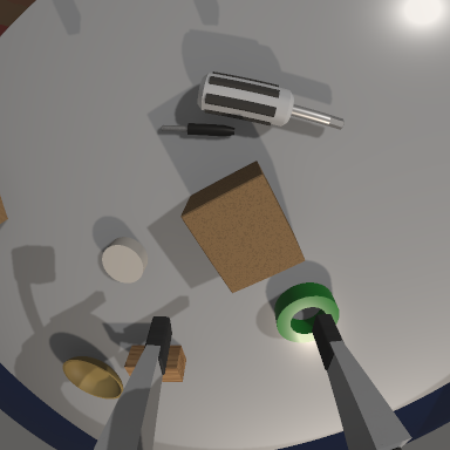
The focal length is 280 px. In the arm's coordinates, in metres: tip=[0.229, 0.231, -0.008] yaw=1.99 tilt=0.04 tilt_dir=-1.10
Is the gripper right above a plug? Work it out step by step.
Plug: at (202, 129)
Spot straight below the gripper: (241, 261)
Gap right in the picture: about -0.027 m
Gap up in the picture: about 0.077 m
Picture right, in the arm's axes = (cos(yaw), sin(yaw)) = (cos(1.99), sin(1.99)) = (-0.407, 0.913)
Picture up, in the arm's axes = (-sin(yaw), cos(yaw)) = (-0.913, -0.407)
Move = gap right * picture right + gap up * picture up = -0.027 * (-0.407, 0.913) + 0.077 * (-0.913, -0.407) = (-0.059, -0.056) m
Goal = tip + move = (0.229, 0.231) + (-0.059, -0.056) = (0.170, 0.175) m
Length of the move = sqrt((-0.059)^2 + (-0.056)^2) = 0.081 m
Lined up (within 0.02 m)? 0.081 >= 0.02, so no
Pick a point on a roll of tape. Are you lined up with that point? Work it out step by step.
Roll of tape: at (298, 301)
Spot straight below the gripper: (241, 261)
Gap right in the picture: about 0.049 m
Gap up in the picture: about -0.050 m
Picture right, in the arm's axes = (cos(yaw), sin(yaw)) = (cos(1.99), sin(1.99)) = (-0.407, 0.913)
Picture up, in the arm's axes = (-sin(yaw), cos(yaw)) = (-0.913, -0.407)
Move = gap right * picture right + gap up * picture up = 0.049 * (-0.407, 0.913) + (-0.050) * (-0.913, -0.407) = (0.026, 0.065) m
Goal = tip + move = (0.229, 0.231) + (0.026, 0.065) = (0.255, 0.296) m
Length of the move = sqrt(0.026^2 + 0.065^2) = 0.070 m
Lined up (within 0.02 m)? 0.070 >= 0.02, so no
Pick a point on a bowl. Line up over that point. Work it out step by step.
Bowl: at (93, 376)
Spot straight below the gripper: (241, 261)
Gap right in the picture: about -0.178 m
Gap up in the picture: about -0.208 m
Picture right, in the arm's axes = (cos(yaw), sin(yaw)) = (cos(1.99), sin(1.99)) = (-0.407, 0.913)
Picture up, in the arm's axes = (-sin(yaw), cos(yaw)) = (-0.913, -0.407)
Move = gap right * picture right + gap up * picture up = -0.178 * (-0.407, 0.913) + (-0.208) * (-0.913, -0.407) = (0.262, -0.078) m
Goal = tip + move = (0.229, 0.231) + (0.262, -0.078) = (0.491, 0.153) m
Length of the move = sqrt(0.262^2 + (-0.078)^2) = 0.273 m
Already lined up (within 0.02 m)? 0.273 >= 0.02, so no
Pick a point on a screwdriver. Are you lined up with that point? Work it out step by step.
Screwdriver: at (256, 101)
Spot straight below the gripper: (241, 261)
Gap right in the picture: about 0.006 m
Gap up in the picture: about 0.096 m
Picture right, in the arm's axes = (cos(yaw), sin(yaw)) = (cos(1.99), sin(1.99)) = (-0.407, 0.913)
Picture up, in the arm's axes = (-sin(yaw), cos(yaw)) = (-0.913, -0.407)
Move = gap right * picture right + gap up * picture up = 0.006 * (-0.407, 0.913) + 0.096 * (-0.913, -0.407) = (-0.090, -0.034) m
Goal = tip + move = (0.229, 0.231) + (-0.090, -0.034) = (0.139, 0.197) m
Length of the move = sqrt((-0.090)^2 + (-0.034)^2) = 0.096 m
Lined up (within 0.02 m)? 0.096 >= 0.02, so no
